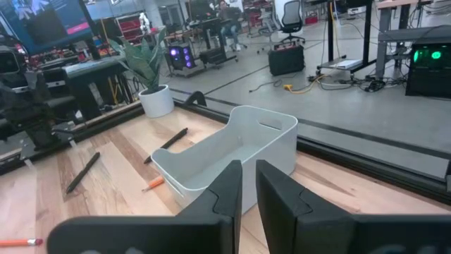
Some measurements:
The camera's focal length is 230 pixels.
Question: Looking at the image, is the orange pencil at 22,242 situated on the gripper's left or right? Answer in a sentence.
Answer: Measured against the claw, the orange pencil at 22,242 lies left.

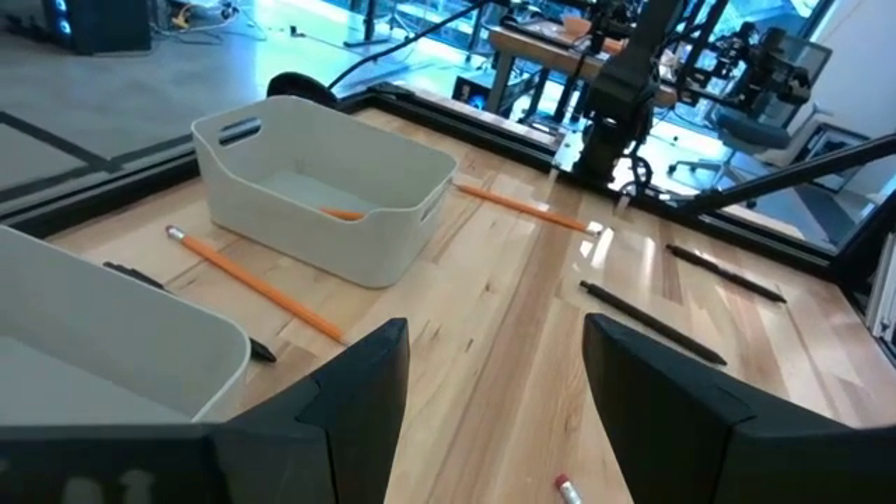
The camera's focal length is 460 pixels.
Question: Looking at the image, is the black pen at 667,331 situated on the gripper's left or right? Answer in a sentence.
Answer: Measured against the claw, the black pen at 667,331 lies right.

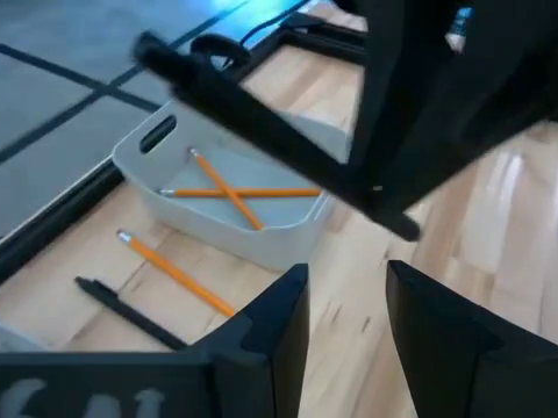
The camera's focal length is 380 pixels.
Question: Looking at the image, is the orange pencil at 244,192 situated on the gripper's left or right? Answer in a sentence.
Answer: Measured against the claw, the orange pencil at 244,192 lies left.

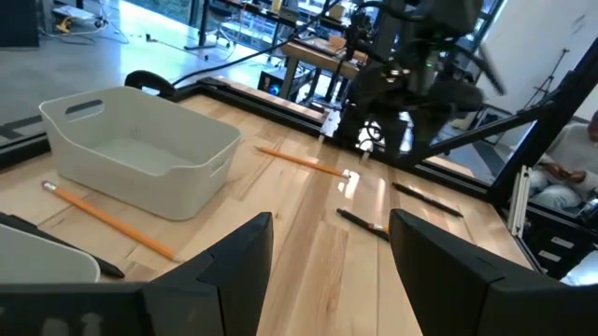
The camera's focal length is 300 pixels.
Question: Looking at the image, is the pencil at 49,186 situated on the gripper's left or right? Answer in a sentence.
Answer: Measured against the claw, the pencil at 49,186 lies left.

